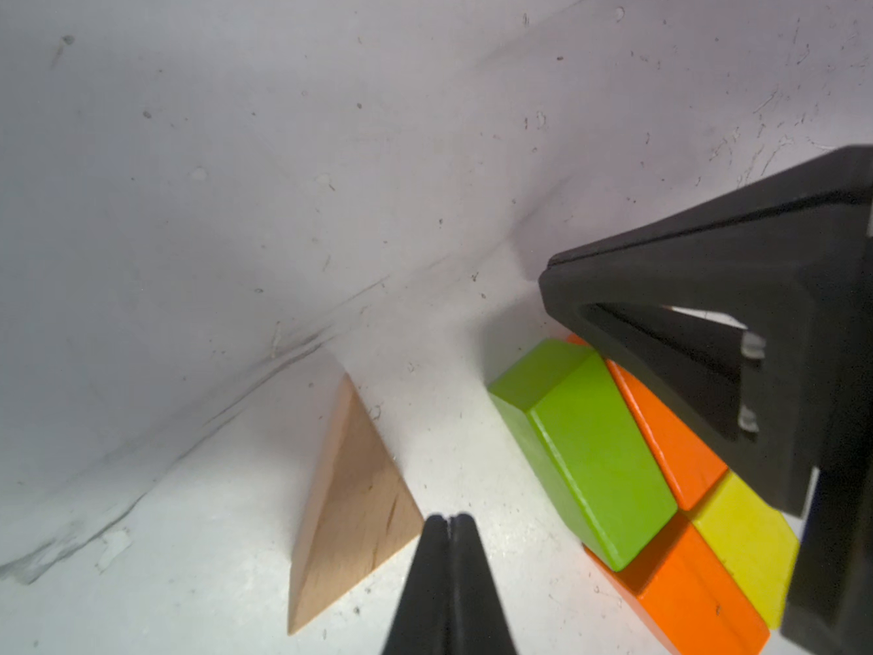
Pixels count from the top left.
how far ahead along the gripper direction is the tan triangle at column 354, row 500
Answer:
Something like 1.5 cm.
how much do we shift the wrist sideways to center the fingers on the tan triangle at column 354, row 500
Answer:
2.5 cm left to line up with the tan triangle at column 354, row 500.
